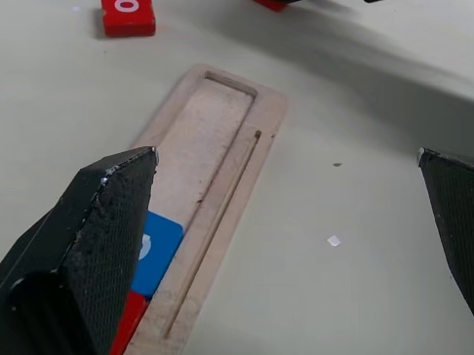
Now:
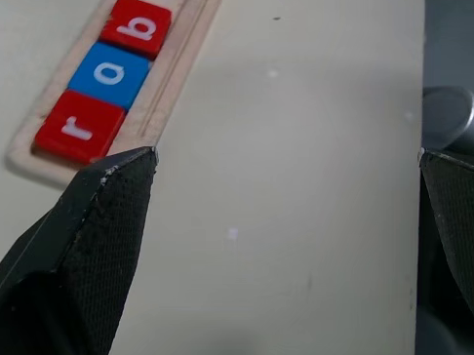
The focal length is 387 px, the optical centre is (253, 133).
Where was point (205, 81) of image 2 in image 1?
[250, 252]
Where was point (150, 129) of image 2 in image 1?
[178, 326]
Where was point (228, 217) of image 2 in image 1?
out of view
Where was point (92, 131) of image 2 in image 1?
hidden
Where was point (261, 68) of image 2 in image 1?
[320, 234]
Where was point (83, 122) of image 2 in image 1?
hidden
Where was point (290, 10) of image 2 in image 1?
[352, 154]
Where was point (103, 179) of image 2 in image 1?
on the gripper
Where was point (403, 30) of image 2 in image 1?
out of view
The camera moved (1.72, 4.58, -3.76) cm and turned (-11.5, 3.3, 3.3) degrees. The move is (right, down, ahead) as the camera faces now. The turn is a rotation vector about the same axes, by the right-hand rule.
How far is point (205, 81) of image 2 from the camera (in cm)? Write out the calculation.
Same point in image 1: (250, 252)
Lens distortion: small
With the camera's turn undone = (250, 252) rotated by (11.5, -3.3, -3.3) degrees = (233, 172)
Parallax in y = 172 − 81 = 91 px
Pixels from centre = 172 − 133 = 39 px
Depth = (focal length × move down − pixels from centre × move ahead) ÷ parallax = (387 × 4.58 − 39 × (-3.76)) ÷ 91 = (1772.46 − (-146.64)) ÷ 91 = 1919.1 ÷ 91 = 21.1 cm
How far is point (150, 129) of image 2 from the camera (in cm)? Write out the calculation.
Same point in image 1: (178, 326)
Lens distortion: small
With the camera's turn undone = (178, 326) rotated by (11.5, -3.3, -3.3) degrees = (170, 243)
Parallax in y = 243 − 129 = 114 px
Pixels from centre = 243 − 133 = 110 px
Depth = (focal length × move down − pixels from centre × move ahead) ÷ parallax = (387 × 4.58 − 110 × (-3.76)) ÷ 114 = (1772.46 − (-413.6)) ÷ 114 = 2186.06 ÷ 114 = 19.2 cm
